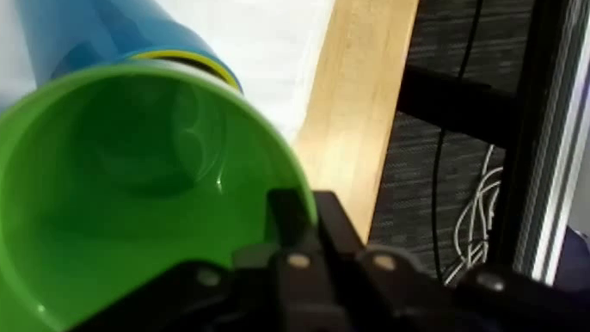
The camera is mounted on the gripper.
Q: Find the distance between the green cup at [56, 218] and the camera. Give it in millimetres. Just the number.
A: 218
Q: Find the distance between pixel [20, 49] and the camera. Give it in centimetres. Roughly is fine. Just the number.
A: 37
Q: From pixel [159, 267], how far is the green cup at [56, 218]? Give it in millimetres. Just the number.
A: 42
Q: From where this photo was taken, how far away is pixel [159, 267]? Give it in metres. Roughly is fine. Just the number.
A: 0.23
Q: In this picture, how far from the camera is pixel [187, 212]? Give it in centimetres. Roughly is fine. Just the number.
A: 25
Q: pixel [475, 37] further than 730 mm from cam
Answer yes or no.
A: Yes
